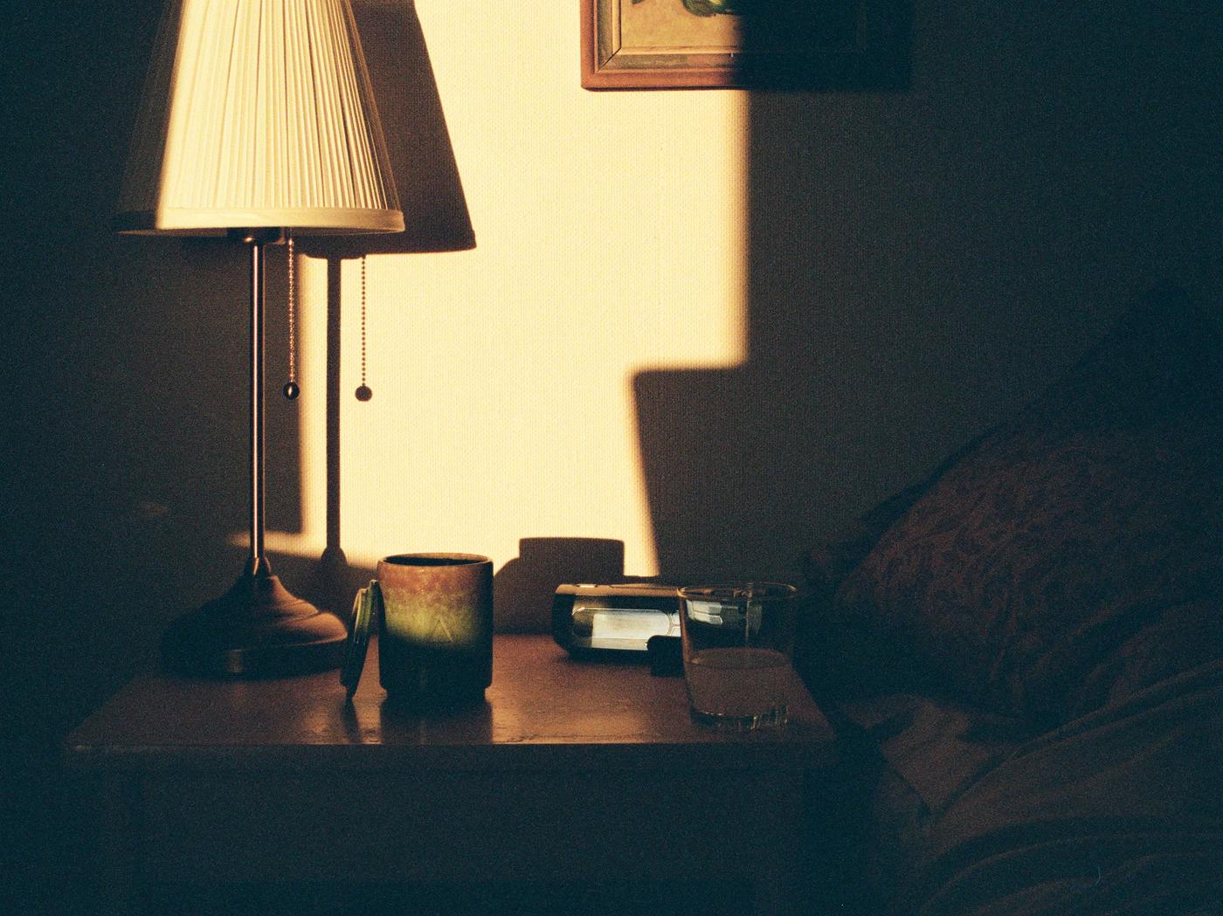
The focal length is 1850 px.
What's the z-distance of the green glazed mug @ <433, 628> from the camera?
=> About 1.255 metres from the camera.
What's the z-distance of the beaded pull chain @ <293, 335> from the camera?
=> About 1.573 metres from the camera.
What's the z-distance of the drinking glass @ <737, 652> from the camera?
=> About 1.204 metres from the camera.
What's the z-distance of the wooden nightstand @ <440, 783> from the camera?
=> About 1.203 metres from the camera.
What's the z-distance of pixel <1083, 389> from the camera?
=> About 1.369 metres from the camera.
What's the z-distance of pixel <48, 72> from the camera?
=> About 1.544 metres from the camera.
